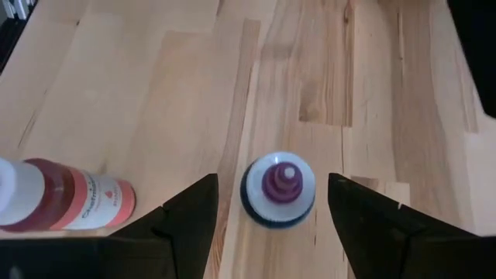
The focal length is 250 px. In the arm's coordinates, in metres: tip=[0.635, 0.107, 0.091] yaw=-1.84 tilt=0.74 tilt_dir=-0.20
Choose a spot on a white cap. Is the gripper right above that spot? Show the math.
White cap: at (21, 177)
Going straight down, the gripper lands at: (276, 183)
Offset right in the image ≈ -0.106 m
Offset up in the image ≈ 0.001 m
Image right, in the arm's axes = (cos(yaw), sin(yaw)) = (cos(-1.84), sin(-1.84)) = (-0.266, -0.964)
Image up, in the arm's axes = (-sin(yaw), cos(yaw)) = (0.964, -0.266)
Move = offset right × image right + offset up × image up = -0.106 × (-0.266, -0.964) + 0.001 × (0.964, -0.266) = (0.029, 0.102) m
Goal = tip + move = (0.635, 0.107) + (0.029, 0.102) = (0.664, 0.209) m
Length of the move = √(0.029² + 0.102²) = 0.106 m
Lined up (within 0.02 m)? 0.106 ≥ 0.02, so no
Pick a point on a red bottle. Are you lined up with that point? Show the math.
Red bottle: at (56, 198)
Going straight down, the gripper lands at: (276, 183)
Offset right in the image ≈ -0.102 m
Offset up in the image ≈ -0.005 m
Image right, in the arm's axes = (cos(yaw), sin(yaw)) = (cos(-1.84), sin(-1.84)) = (-0.266, -0.964)
Image up, in the arm's axes = (-sin(yaw), cos(yaw)) = (0.964, -0.266)
Move = offset right × image right + offset up × image up = -0.102 × (-0.266, -0.964) + (-0.005) × (0.964, -0.266) = (0.022, 0.100) m
Goal = tip + move = (0.635, 0.107) + (0.022, 0.100) = (0.657, 0.207) m
Length of the move = √(0.022² + 0.100²) = 0.102 m
Lined up (within 0.02 m)? 0.102 ≥ 0.02, so no
